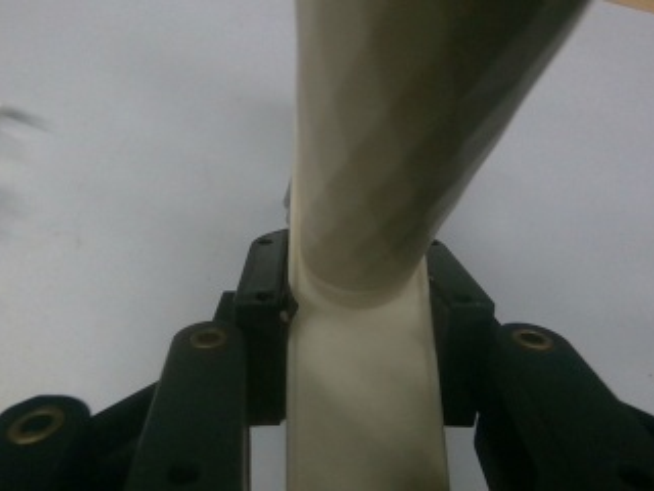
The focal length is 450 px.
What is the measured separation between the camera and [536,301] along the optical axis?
0.179m

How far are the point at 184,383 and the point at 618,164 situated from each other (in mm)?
222

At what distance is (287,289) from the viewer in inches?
3.35

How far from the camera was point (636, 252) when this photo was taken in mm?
192

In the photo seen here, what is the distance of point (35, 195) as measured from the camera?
0.184 meters

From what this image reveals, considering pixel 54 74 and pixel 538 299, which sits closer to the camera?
pixel 538 299

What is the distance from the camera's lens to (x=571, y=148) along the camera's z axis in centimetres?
21.4

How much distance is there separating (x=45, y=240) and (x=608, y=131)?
25.9 cm

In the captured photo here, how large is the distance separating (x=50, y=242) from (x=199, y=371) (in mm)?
146

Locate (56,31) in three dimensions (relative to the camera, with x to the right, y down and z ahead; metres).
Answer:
(-0.143, -0.113, 0.225)

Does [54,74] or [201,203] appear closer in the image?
[201,203]

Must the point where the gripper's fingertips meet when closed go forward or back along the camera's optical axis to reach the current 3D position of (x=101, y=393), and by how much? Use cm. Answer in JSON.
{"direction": "forward", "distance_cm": 4.0}

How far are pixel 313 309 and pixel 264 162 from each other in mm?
129

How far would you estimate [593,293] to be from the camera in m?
0.183

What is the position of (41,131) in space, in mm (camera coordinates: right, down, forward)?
(-133, -53, 197)

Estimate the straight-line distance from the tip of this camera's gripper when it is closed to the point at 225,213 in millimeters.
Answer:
89

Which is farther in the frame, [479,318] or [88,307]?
[88,307]

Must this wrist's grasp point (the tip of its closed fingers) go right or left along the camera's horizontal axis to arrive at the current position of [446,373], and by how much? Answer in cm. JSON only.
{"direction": "right", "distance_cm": 2.0}

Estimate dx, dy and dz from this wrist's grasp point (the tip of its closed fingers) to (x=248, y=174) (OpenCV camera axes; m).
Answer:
(-0.037, -0.038, 0.083)

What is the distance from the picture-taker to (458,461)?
14.8 centimetres

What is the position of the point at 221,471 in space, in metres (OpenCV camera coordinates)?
(-0.012, 0.025, 0.049)

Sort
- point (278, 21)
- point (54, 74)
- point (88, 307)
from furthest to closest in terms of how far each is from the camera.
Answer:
1. point (278, 21)
2. point (54, 74)
3. point (88, 307)

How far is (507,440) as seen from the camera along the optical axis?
63 mm

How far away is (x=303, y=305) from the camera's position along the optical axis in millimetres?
83

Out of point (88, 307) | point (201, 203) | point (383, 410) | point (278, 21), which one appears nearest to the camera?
point (383, 410)

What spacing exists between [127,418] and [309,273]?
0.039 meters
